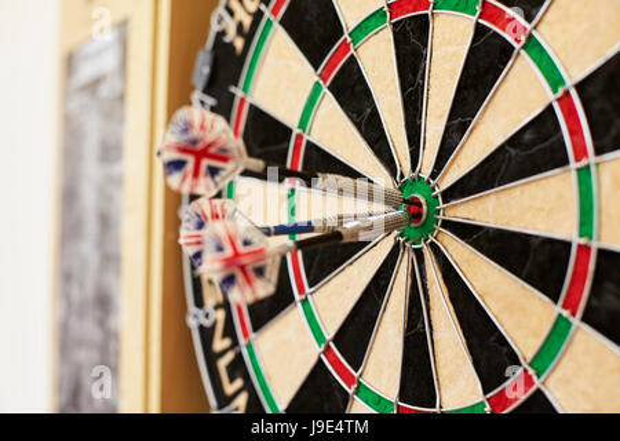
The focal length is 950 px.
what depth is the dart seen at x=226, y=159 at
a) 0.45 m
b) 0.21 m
a)
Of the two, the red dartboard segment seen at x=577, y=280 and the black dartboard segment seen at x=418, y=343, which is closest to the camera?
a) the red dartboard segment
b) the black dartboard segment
a)
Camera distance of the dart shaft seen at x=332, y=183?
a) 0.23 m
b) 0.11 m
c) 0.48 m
c)
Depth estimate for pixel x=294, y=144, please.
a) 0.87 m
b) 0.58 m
b)
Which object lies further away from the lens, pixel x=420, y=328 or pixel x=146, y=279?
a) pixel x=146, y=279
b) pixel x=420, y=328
a)
